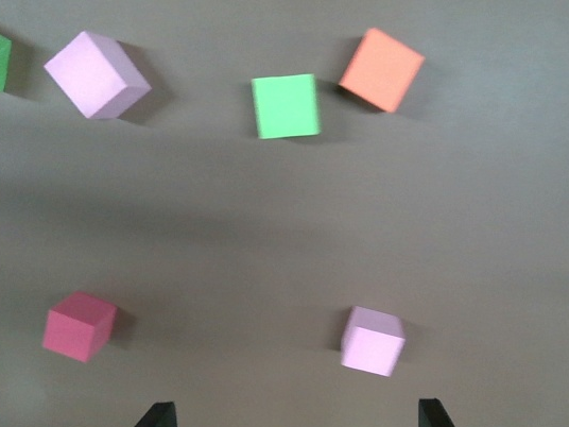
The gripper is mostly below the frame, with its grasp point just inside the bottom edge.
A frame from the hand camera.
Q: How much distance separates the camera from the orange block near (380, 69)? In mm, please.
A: 404 mm.
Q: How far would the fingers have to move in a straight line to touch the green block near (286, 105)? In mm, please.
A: 334 mm.
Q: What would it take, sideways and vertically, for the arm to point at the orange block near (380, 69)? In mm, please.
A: Right 67 mm; up 215 mm.
